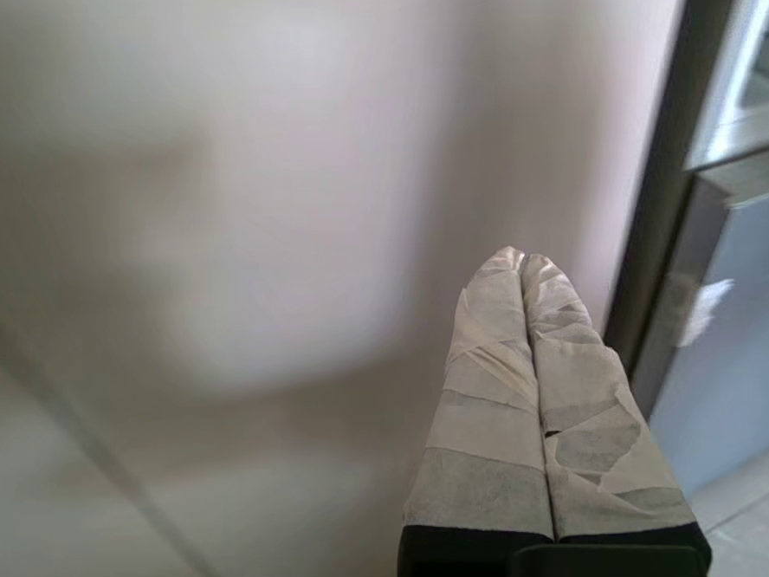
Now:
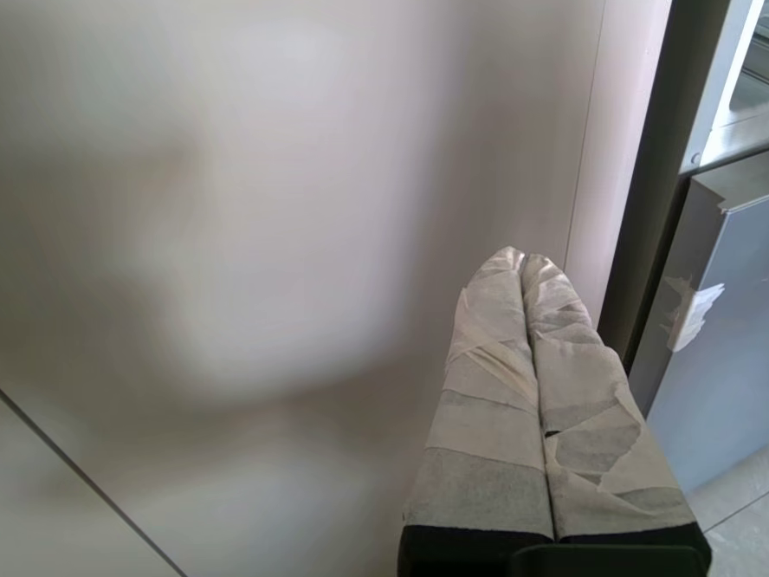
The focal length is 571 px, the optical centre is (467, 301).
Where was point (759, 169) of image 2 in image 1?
[767, 166]
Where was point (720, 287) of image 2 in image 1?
[727, 282]
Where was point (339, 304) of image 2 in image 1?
[347, 297]
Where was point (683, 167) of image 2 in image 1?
[689, 164]
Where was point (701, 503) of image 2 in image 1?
[704, 503]
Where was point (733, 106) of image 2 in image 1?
[741, 104]
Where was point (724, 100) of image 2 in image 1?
[731, 98]
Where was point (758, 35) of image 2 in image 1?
[768, 34]
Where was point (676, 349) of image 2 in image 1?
[682, 345]
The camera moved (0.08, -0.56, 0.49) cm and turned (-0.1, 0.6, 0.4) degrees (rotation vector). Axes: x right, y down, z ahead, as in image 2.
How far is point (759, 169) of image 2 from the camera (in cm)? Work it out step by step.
Same point in image 1: (767, 166)
Lens distortion: small
With the camera's turn undone = (767, 166) rotated by (0.1, -0.6, -0.4) degrees = (759, 164)
Shift in y = 164 - 169 = -5 px, too small to triangulate
Estimated depth: about 55.2 cm
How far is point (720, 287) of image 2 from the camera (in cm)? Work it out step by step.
Same point in image 1: (727, 282)
Lens distortion: small
With the camera's turn undone = (727, 282) rotated by (0.1, -0.6, -0.4) degrees = (720, 279)
Shift in y = 279 - 287 = -8 px, too small to triangulate
Estimated depth: about 59.1 cm
